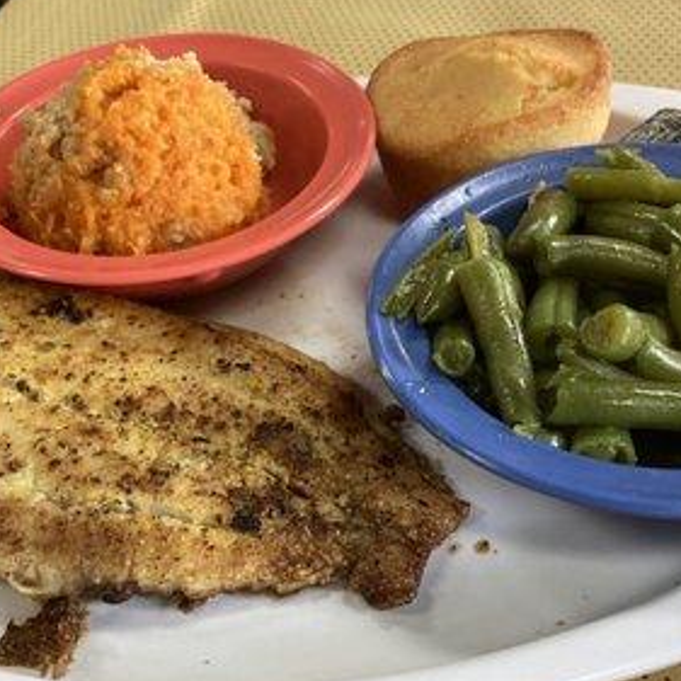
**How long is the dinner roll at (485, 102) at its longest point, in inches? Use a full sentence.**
End to end, the dinner roll at (485, 102) spans about 2.6in.

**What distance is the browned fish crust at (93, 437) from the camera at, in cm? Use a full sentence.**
The camera is separated from the browned fish crust at (93, 437) by 37.1cm.

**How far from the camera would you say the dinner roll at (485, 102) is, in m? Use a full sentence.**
Seen from the camera, the dinner roll at (485, 102) lies at a depth of 0.438m.

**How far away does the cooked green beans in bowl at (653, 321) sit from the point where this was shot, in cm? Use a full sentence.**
Relative to the camera, the cooked green beans in bowl at (653, 321) sits at a depth of 37.3cm.

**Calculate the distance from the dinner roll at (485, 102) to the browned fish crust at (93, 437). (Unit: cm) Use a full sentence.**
A string stretched from the dinner roll at (485, 102) to the browned fish crust at (93, 437) would measure 14.7cm.

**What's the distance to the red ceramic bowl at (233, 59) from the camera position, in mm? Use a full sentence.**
The range from the camera to the red ceramic bowl at (233, 59) is 480mm.

